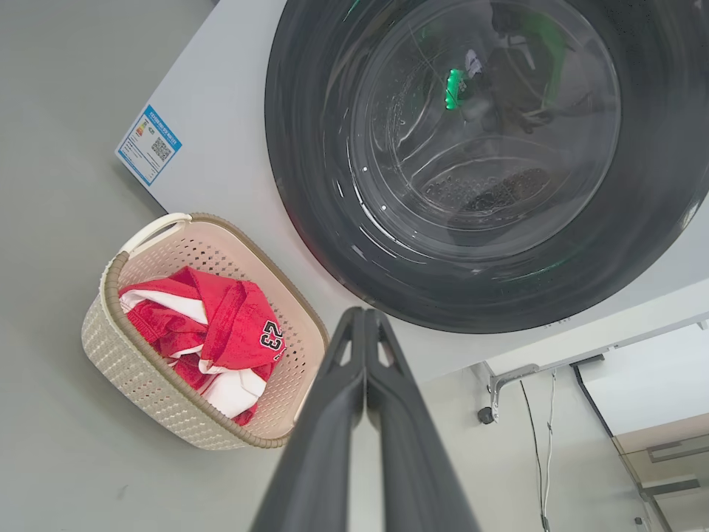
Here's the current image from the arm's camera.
| distance from camera to pixel column 124, row 272 (mm) | 403 |
| pixel column 512, row 403 compared to pixel column 402, row 252, nearer | pixel column 402, row 252 |
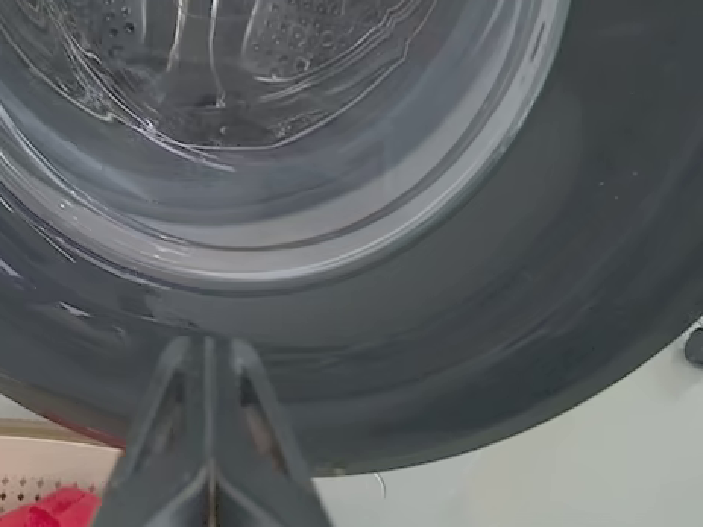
| distance from camera to pixel column 230, row 154 (mm) | 453 |
| pixel column 582, row 448 compared to pixel column 189, row 261, nearer | pixel column 189, row 261 |
